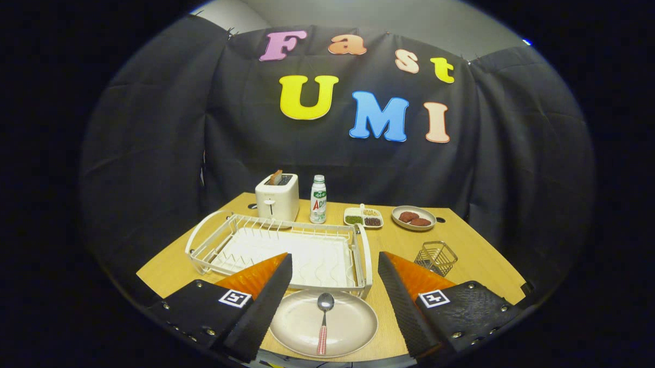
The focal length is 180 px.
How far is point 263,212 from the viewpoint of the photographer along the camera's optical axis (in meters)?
0.558

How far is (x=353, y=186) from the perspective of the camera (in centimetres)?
97.5

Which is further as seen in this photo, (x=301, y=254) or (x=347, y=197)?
(x=347, y=197)

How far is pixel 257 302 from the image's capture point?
0.063m

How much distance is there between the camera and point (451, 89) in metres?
0.813

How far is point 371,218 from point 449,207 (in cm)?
69.6

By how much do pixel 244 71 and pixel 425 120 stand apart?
3.804ft

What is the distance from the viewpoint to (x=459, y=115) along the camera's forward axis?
2.727ft

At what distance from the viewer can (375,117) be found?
885mm

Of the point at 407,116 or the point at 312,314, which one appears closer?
the point at 312,314

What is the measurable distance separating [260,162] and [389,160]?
71.1cm

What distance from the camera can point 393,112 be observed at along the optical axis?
87.7 centimetres

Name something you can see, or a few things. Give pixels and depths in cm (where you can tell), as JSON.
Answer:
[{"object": "dish rack", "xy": [280, 248], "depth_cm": 47.2}, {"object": "plate", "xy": [291, 323]}, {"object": "wire basket", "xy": [436, 257]}, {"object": "toaster", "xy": [277, 196], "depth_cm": 53.9}, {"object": "spoon", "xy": [324, 321]}]

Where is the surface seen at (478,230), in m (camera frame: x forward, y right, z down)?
(0.785, 0.958, 0.342)

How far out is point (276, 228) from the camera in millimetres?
573

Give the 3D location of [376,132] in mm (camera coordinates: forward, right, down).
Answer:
(904, 262, -325)

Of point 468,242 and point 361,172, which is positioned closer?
point 468,242

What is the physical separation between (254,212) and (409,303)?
723mm
